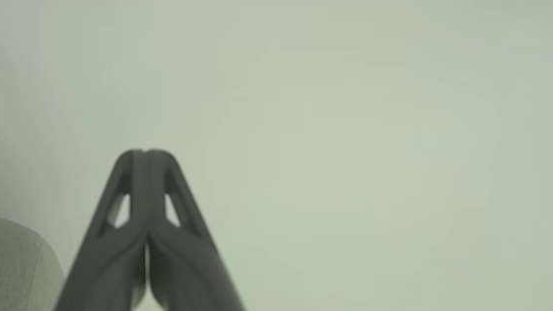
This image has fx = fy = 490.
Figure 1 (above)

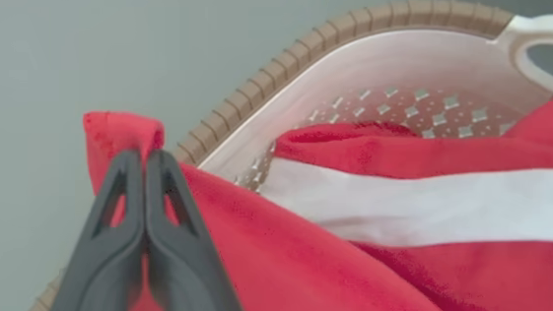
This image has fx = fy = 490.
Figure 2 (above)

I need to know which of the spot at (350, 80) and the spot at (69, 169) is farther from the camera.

Probably the spot at (69, 169).

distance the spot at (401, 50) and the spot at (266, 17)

Roughly 204 mm in a straight line.

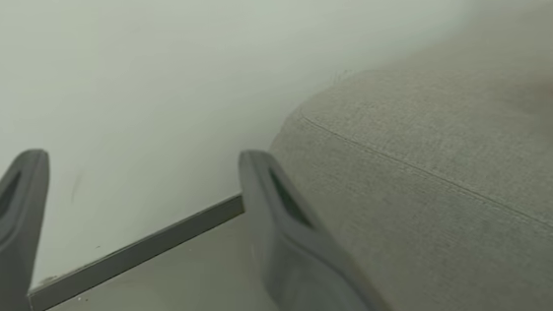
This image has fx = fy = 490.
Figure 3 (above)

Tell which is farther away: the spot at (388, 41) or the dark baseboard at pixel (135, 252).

The spot at (388, 41) is the farther one.

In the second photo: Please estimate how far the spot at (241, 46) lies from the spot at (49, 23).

Around 178 mm.

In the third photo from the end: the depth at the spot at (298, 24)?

I'd say 628 mm.

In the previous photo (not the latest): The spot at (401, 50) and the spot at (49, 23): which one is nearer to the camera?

The spot at (401, 50), I think.

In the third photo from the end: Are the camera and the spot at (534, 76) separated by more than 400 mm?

Yes

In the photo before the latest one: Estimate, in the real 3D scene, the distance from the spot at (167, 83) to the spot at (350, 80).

191 mm or so.

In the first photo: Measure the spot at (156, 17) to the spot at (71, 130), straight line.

roughly 205 mm

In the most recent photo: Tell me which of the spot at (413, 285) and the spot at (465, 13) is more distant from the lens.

The spot at (465, 13) lies farther out.

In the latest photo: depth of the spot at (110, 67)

Looks like 627 mm.

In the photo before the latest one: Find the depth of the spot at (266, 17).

I'd say 405 mm.

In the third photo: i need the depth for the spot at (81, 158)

The spot at (81, 158) sits about 655 mm away.

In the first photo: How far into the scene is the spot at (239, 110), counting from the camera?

677 mm, roughly.

